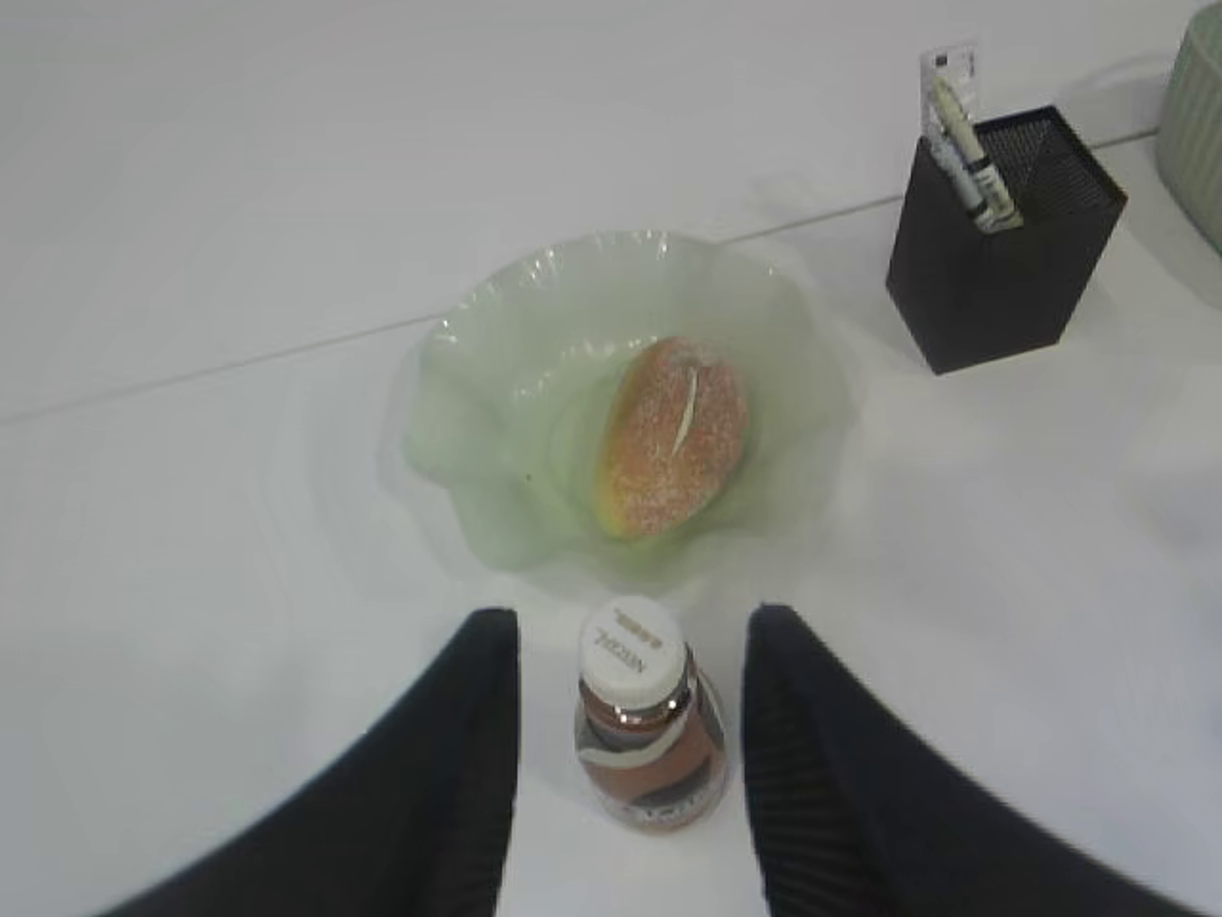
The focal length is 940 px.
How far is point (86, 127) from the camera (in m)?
0.714
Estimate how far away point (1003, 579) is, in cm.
44.7
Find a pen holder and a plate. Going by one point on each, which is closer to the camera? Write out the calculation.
Pen holder: at (1005, 241), depth ≈ 42.9 cm
Plate: at (459, 413), depth ≈ 48.4 cm
Compare the depths: 42.9 < 48.4
Closer to the camera: pen holder
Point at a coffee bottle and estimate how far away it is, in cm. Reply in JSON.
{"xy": [652, 736], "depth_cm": 29.8}
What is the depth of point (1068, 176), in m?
0.465
